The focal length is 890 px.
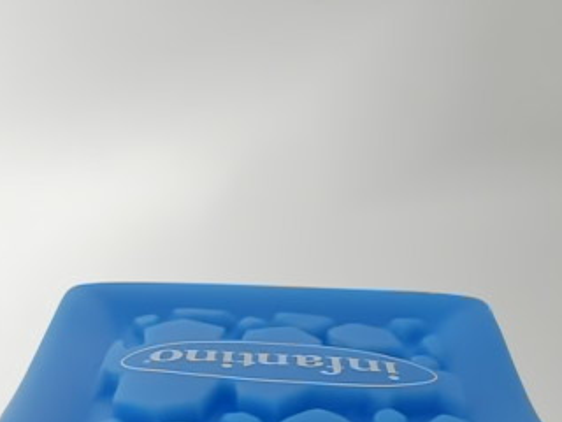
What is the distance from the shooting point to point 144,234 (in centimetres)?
22.9

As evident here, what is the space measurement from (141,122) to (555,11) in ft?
0.337

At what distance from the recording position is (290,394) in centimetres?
8.5

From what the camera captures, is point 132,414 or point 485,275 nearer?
point 132,414

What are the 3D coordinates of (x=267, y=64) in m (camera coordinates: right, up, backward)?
(-0.003, 0.035, -0.218)

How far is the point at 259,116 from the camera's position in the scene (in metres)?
0.221

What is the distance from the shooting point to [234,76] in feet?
0.717

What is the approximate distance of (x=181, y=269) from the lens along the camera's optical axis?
0.231m

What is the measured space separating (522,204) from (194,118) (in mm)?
85

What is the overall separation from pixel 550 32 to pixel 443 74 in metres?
0.027

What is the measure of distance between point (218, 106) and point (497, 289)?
86 mm

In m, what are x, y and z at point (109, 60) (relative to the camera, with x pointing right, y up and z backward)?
(-0.041, 0.036, -0.218)

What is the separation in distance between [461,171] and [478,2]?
0.132ft

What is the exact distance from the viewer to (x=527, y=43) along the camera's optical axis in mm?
216

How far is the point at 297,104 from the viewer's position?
0.721 feet

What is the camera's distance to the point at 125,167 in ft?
0.736

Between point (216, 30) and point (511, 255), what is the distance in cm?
9.3

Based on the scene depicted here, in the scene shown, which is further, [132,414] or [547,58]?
[547,58]

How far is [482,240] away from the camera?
0.747 ft

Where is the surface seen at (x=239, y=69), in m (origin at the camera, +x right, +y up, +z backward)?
(-0.010, 0.034, -0.218)

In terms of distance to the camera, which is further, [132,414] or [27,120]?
[27,120]
